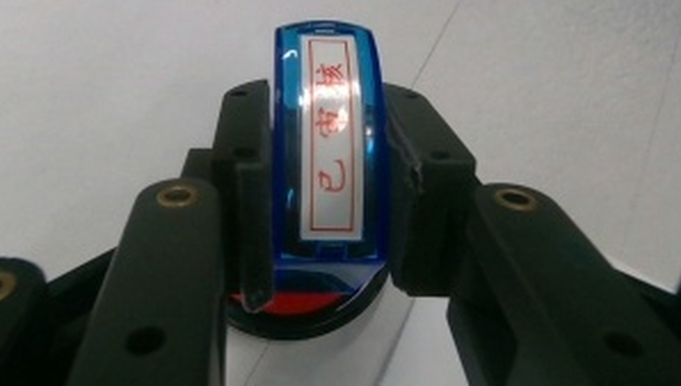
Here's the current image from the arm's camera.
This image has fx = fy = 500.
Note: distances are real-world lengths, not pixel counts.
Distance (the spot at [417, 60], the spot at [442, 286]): 12.9 cm
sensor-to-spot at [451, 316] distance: 9.3 cm
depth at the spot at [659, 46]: 22.9 cm
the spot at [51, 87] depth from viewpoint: 16.8 cm
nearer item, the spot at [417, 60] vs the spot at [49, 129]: The spot at [49, 129]
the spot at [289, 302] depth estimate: 14.1 cm
